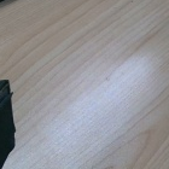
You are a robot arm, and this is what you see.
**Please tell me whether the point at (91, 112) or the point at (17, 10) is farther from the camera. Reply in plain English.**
Between the point at (91, 112) and the point at (17, 10), the greater distance from the camera belongs to the point at (17, 10).

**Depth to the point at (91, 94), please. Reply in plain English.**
The depth at the point at (91, 94) is 20.9cm.

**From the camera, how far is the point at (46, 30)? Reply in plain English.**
The estimated depth of the point at (46, 30) from the camera is 24.4cm.

